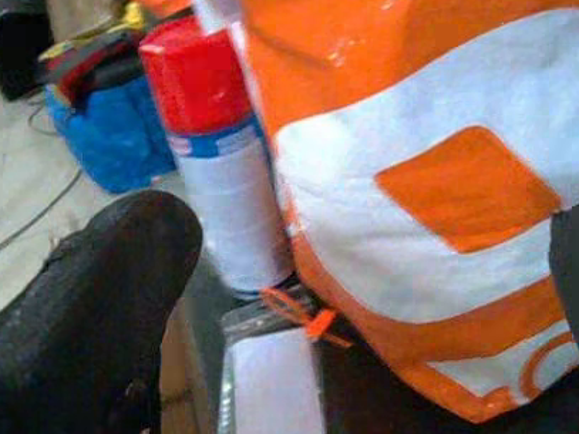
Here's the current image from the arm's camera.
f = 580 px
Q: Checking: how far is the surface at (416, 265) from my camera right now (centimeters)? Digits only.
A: 26.3
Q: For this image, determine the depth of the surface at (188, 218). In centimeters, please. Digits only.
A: 10.1
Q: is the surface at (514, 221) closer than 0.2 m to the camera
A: No.
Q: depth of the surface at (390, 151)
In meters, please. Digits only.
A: 0.232
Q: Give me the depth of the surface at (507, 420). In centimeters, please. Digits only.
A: 33.0
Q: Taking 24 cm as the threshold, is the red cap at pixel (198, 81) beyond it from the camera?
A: Yes.
